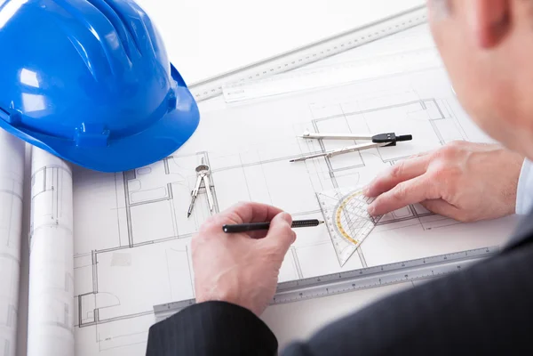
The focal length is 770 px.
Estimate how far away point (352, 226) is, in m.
0.982
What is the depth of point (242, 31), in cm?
130.6
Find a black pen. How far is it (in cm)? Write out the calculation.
Pixel: (267, 225)
Opposite edges: (222, 229), (323, 222)
Size in the image = √((323 − 222)² + (229 − 222)²) = 101 px
Real size ≈ 11.9 cm
Depth = focal length × real size / size in the image = 770 × 11.9 / 101 = 90.7 cm
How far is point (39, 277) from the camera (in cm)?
91.8
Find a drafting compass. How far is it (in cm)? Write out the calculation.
Pixel: (354, 148)
Opposite edges: (290, 160), (412, 136)
Size in the image = √((412 − 290)² + (160 − 136)²) = 124 px
Real size ≈ 17.1 cm
Depth = focal length × real size / size in the image = 770 × 17.1 / 124 = 106.2 cm
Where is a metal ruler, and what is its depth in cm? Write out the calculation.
Pixel: (359, 279)
Opposite edges: (156, 313), (497, 252)
Size in the image = √((497 − 156)² + (313 − 252)²) = 346 px
Real size ≈ 41.6 cm
Depth = focal length × real size / size in the image = 770 × 41.6 / 346 = 92.6 cm
